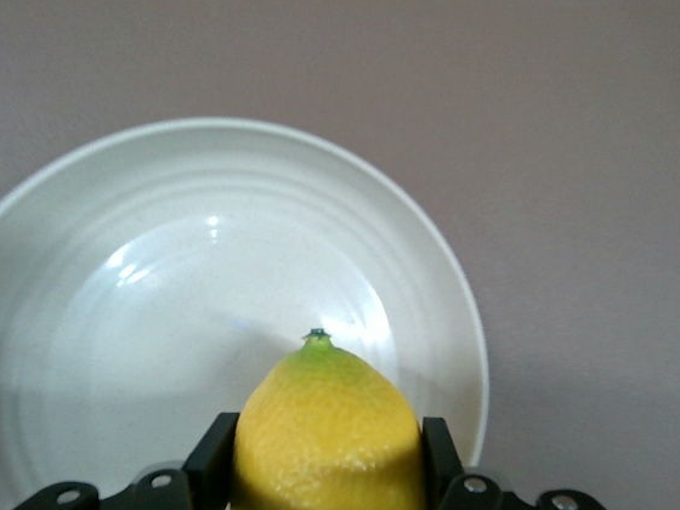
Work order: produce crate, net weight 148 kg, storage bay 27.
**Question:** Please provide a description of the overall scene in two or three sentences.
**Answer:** A yellow lemon with a greenish tip is positioned between the black fingers of a gripper. Behind it is a round, pale, glossy plate that reflects several bright lights. The plate rests on a plain greyish-brown surface.

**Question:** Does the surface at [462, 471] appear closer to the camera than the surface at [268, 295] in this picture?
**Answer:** Yes

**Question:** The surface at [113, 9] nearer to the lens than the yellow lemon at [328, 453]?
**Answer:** No

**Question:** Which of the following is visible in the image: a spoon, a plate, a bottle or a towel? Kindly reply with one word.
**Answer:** Plate

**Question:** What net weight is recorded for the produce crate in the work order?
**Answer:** The recorded net weight of the produce crate is 148 kg.

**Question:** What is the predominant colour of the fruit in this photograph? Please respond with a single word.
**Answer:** Yellow

